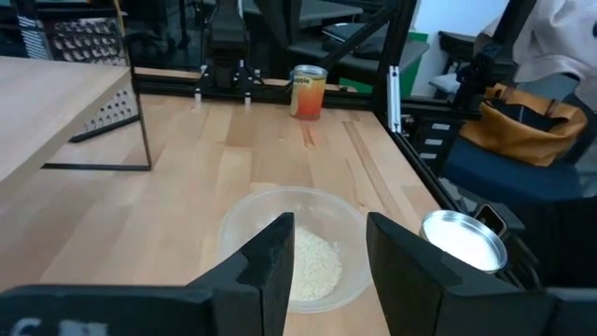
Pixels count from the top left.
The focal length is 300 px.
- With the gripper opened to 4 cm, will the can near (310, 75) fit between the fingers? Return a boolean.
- False
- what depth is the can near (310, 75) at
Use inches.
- 23.1 in.
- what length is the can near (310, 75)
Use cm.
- 10.8 cm.
